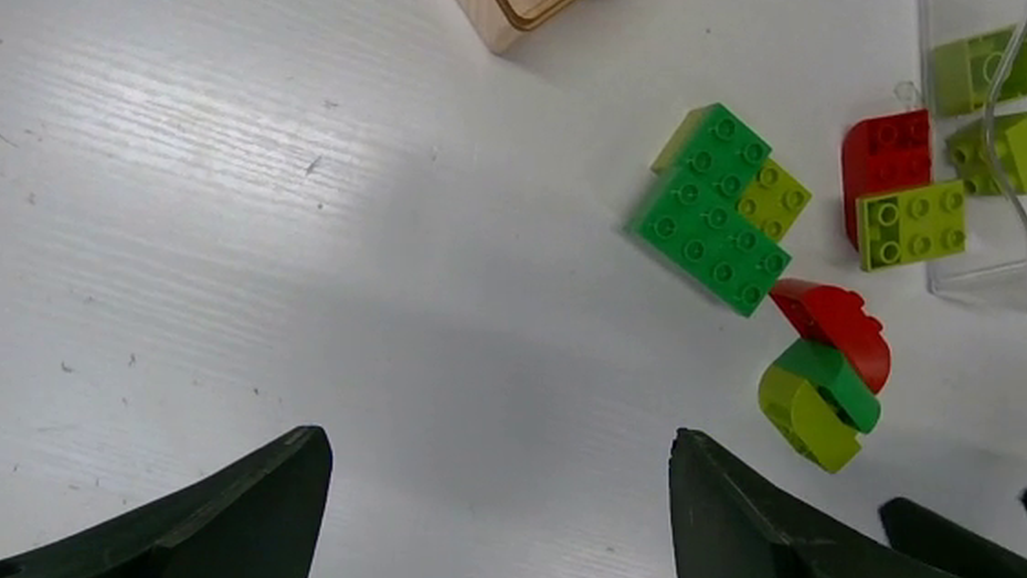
Would the horizontal pixel coordinate of the centre be larger than that of the yellow-green lego at (916,224)?

no

If the robot grabbed at the view's centre and missed the yellow-green rounded plastic brick at (777,196), which way should the next attempt move, right or left?

right

